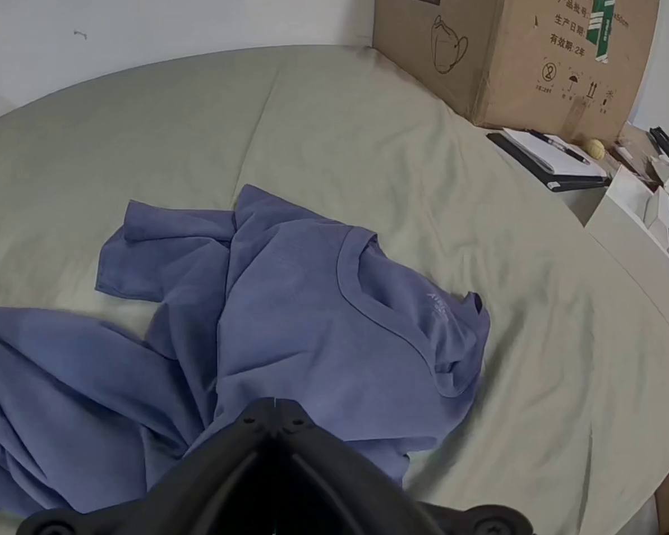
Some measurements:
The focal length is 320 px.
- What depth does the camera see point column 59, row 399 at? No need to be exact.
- Point column 59, row 399 sits about 16 cm away.
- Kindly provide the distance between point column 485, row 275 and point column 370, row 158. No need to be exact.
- Estimated: 20 cm.
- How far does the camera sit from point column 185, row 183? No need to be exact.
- Approximately 33 cm.
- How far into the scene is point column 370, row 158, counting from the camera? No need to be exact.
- Roughly 39 cm.
